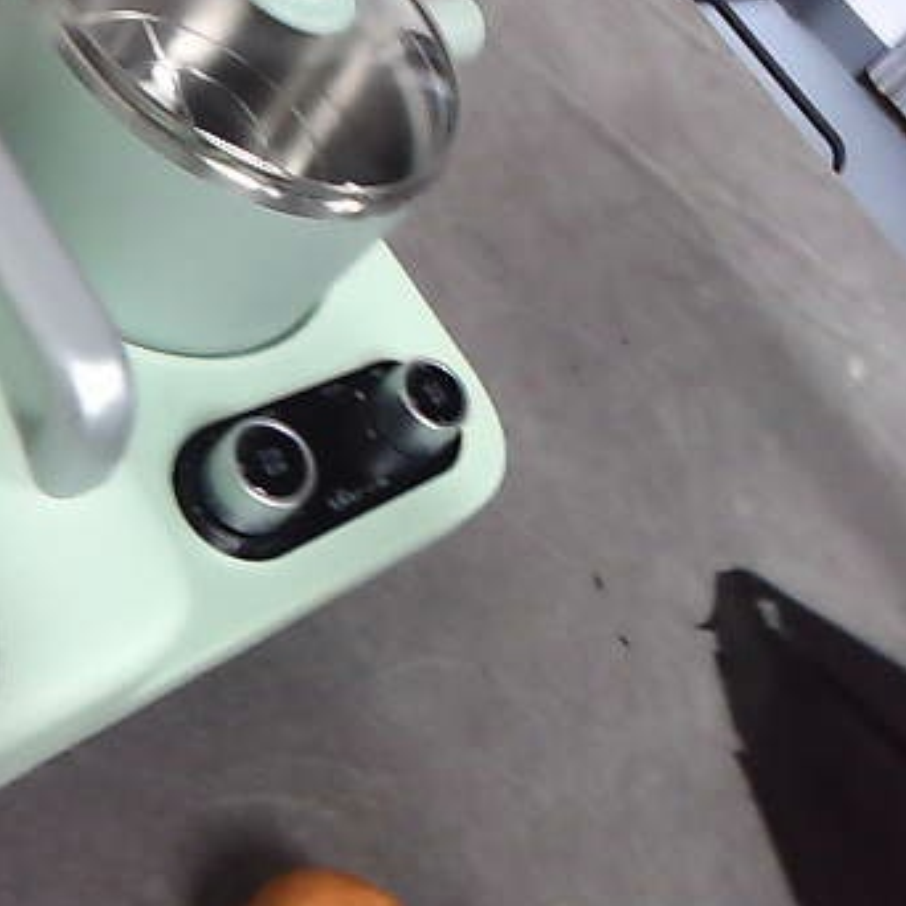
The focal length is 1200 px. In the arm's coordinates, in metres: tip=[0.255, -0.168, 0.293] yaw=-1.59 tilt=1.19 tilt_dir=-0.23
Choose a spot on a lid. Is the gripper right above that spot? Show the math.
Lid: at (223, 3)
Where the gripper would land: below the picture
Error right in the picture ≈ 0.006 m
Error up in the picture ≈ 0.273 m
Picture right, in the arm's axes = (cos(yaw), sin(yaw)) = (cos(-1.59), sin(-1.59)) = (-0.019, -1.000)
Picture up, in the arm's axes = (-sin(yaw), cos(yaw)) = (1.000, -0.019)
Move = error right × picture right + error up × picture up = 0.006 × (-0.019, -1.000) + 0.273 × (1.000, -0.019) = (0.273, -0.011) m
Target = tip + move = (0.255, -0.168) + (0.273, -0.011) = (0.528, -0.179) m
Length of the move = √(0.273² + (-0.011)²) = 0.273 m
Lined up (within 0.02 m)? 0.273 ≥ 0.02, so no
